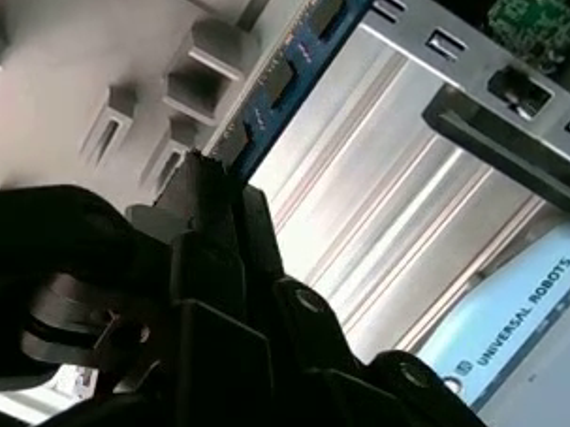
Operator: Tell me how far into the scene the spot at [64, 83] sits, measured from the camera.
Options: 27.2 centimeters | 38.3 centimeters
Robot: 38.3 centimeters
Operator: Does the spot at [87, 251] lie farther from the camera than the spot at [422, 260]?
Options: Yes | No
Robot: No
Operator: Tell me the distance from the camera to the spot at [332, 44].
Options: 5.6 centimeters | 11.4 centimeters | 8.0 centimeters | 16.3 centimeters
Robot: 16.3 centimeters
Operator: Is the spot at [443, 405] further back in the scene than the spot at [253, 348]?
Options: Yes | No
Robot: Yes
